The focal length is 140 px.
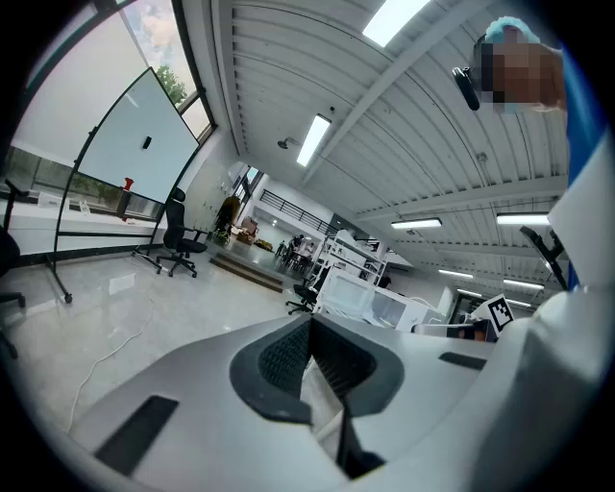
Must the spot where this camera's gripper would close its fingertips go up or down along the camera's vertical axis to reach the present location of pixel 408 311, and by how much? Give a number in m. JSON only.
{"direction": "down", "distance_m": 0.301}

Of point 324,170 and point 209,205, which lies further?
point 324,170

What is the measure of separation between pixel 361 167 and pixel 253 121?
88.56 inches

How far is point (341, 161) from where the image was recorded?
8.154 feet

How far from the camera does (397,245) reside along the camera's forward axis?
14.870 ft

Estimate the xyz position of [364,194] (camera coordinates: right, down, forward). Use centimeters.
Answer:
(130.3, -114.9, 315.8)

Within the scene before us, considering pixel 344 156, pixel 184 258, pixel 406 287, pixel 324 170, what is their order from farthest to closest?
pixel 406 287, pixel 324 170, pixel 344 156, pixel 184 258

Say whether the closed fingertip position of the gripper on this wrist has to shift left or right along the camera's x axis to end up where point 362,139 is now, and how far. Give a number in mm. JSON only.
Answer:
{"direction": "right", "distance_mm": 786}

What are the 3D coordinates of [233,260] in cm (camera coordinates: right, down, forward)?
(-174.2, 39.2, 312.4)

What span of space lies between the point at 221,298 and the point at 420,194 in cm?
362.0

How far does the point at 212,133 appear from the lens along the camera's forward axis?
2156 mm

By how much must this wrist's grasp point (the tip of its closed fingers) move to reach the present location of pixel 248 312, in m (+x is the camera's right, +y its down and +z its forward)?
(-0.802, 0.858, 1.626)

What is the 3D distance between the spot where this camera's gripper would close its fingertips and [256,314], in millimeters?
2044

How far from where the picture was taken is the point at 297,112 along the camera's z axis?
5.701 feet

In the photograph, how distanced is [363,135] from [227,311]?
294.4cm

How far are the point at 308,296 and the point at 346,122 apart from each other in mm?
2577

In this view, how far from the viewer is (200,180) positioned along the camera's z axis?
2104 millimetres

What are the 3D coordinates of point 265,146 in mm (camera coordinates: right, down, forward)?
(-978, -2229, 2889)

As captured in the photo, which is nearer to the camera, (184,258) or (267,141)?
(184,258)

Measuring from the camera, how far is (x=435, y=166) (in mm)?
1508

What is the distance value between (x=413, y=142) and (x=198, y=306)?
10.626ft

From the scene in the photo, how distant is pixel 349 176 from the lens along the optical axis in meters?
2.803

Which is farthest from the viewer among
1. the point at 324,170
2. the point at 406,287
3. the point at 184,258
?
the point at 406,287

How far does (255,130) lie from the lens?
244.2 centimetres

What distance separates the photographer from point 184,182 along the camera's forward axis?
2.050 meters

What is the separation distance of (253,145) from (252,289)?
330.6 cm

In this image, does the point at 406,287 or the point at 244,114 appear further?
the point at 406,287
